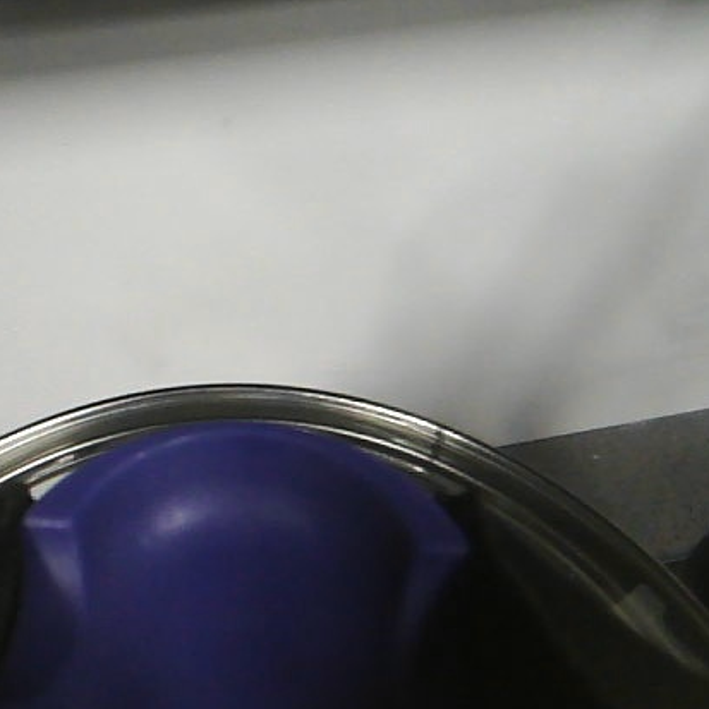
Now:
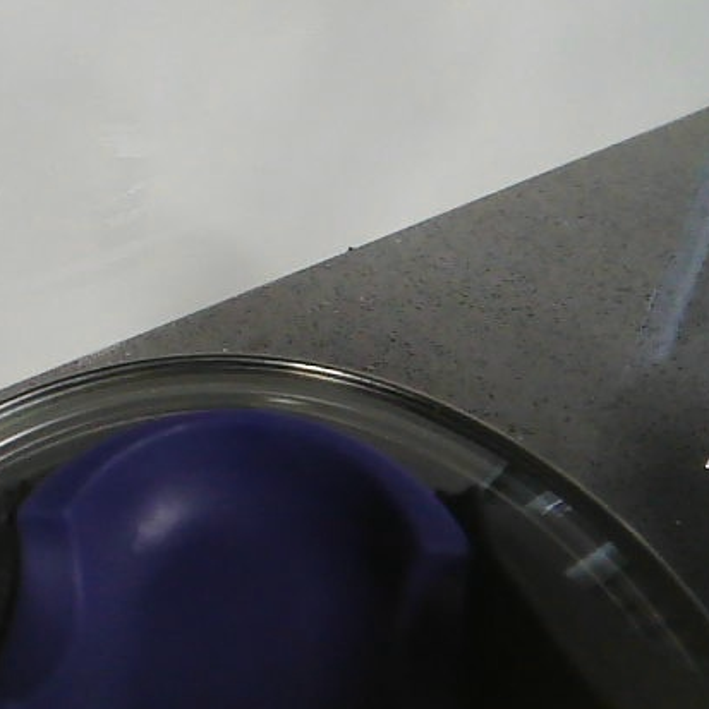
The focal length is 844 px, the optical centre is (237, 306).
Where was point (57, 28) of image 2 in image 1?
[699, 181]
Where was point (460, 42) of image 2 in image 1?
out of view
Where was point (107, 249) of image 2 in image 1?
[672, 346]
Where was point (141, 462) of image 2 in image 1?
moved
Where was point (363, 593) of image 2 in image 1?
moved
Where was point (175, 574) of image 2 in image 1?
moved
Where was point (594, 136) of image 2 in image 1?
out of view
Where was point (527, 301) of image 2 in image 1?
out of view
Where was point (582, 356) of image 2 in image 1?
out of view
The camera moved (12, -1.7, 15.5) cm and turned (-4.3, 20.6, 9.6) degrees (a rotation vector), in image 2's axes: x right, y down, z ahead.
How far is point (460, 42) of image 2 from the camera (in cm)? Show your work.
Same point in image 1: out of view, so can't triangulate
Depth by eye ≈ 44.9 cm
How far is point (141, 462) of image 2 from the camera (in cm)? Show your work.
Same point in image 1: it moved, so can't triangulate
Depth by eye ≈ 10.5 cm
